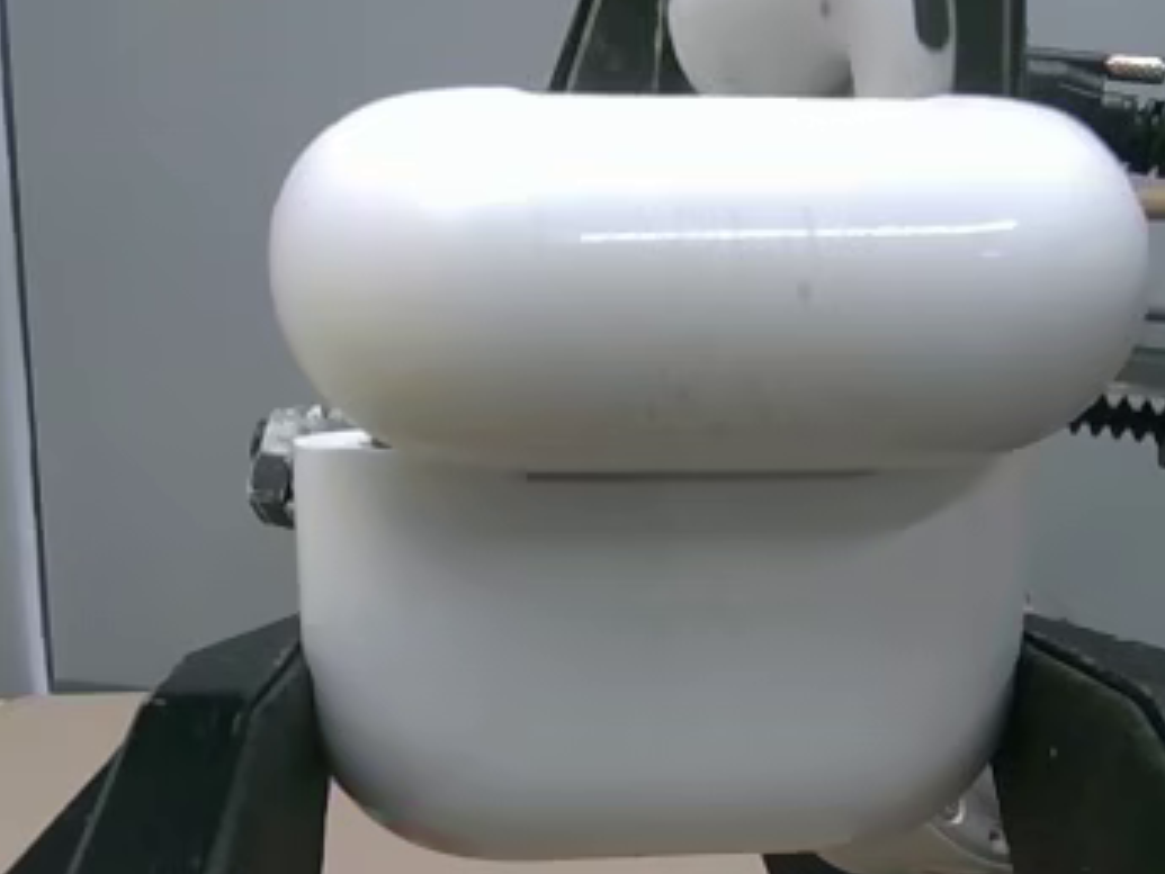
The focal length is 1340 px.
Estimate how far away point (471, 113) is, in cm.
6.9
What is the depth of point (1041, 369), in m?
0.071
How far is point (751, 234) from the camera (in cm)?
6.7
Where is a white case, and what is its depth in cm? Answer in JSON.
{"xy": [680, 497], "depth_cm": 8.0}
